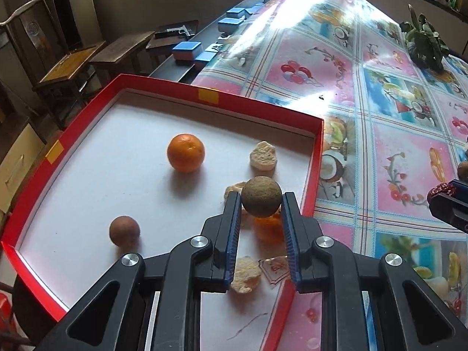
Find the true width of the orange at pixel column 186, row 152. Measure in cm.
Best guess: 3.3 cm.

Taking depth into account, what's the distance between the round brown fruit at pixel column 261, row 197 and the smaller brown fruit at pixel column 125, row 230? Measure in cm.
About 11.0 cm, straight-line.

